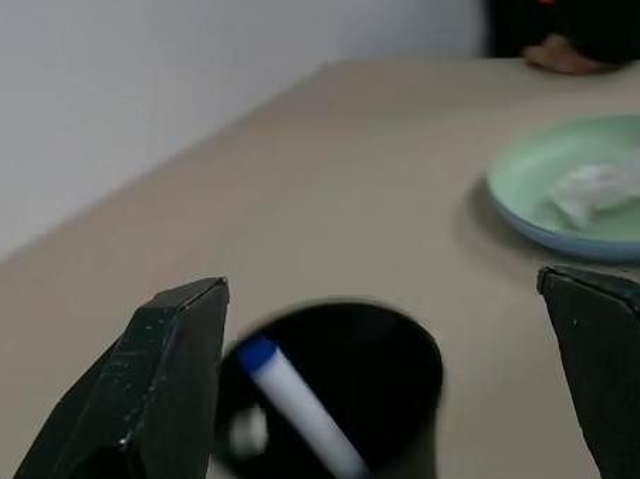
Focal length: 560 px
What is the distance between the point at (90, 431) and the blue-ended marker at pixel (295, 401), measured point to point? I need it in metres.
They're about 0.137 meters apart.
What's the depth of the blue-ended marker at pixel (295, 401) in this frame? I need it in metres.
I'd say 0.193 meters.
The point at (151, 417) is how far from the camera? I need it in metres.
Looks like 0.065 meters.
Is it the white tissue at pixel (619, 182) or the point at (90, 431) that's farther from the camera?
The white tissue at pixel (619, 182), by depth.
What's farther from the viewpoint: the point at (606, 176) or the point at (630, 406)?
The farther one is the point at (606, 176).
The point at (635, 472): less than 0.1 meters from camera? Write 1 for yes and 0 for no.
1
